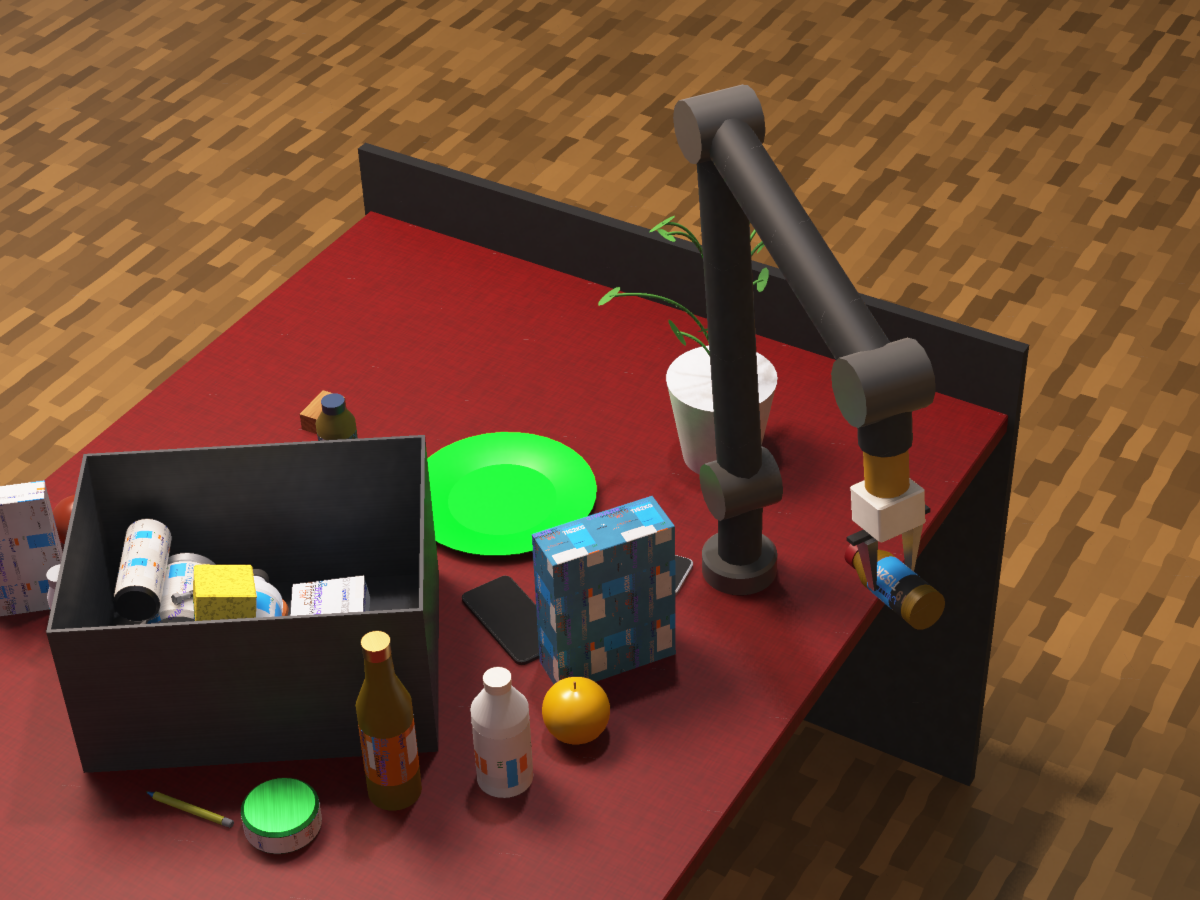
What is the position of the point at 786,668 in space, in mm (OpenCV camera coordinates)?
(219, 257, 2487)

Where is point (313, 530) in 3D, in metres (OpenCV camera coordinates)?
(-0.348, 0.098, 2.572)

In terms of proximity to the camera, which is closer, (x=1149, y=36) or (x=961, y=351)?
(x=961, y=351)

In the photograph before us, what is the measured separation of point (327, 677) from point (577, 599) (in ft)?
0.96

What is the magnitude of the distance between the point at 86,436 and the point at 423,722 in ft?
6.16

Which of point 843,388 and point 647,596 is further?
point 647,596

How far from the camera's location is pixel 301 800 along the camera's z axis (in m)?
2.30

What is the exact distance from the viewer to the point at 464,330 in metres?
3.03

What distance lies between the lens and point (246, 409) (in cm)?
289.8

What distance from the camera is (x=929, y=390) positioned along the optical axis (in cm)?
205.0

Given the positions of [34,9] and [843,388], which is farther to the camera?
[34,9]

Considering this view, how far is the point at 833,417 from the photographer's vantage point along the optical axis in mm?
2851

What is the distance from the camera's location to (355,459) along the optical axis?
8.220 ft

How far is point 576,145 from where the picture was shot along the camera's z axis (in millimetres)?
4820

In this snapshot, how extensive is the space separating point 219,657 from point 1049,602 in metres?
1.78

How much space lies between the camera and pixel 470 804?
92.05 inches

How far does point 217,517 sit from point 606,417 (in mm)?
578
